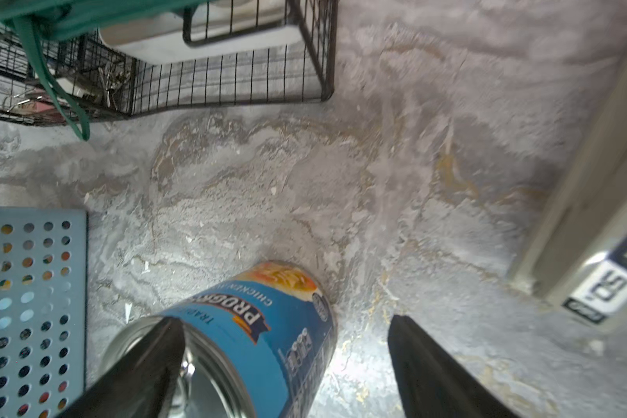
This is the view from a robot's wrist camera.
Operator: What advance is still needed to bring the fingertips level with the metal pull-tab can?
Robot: Roughly 0.014 metres
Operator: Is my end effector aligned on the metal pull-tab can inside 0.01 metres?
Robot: No
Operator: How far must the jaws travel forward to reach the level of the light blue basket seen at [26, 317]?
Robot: Roughly 0.098 metres
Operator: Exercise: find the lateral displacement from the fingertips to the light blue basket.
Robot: Left: 0.242 metres
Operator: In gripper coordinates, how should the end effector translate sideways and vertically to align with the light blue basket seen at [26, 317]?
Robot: Left: 0.242 metres, down: 0.125 metres
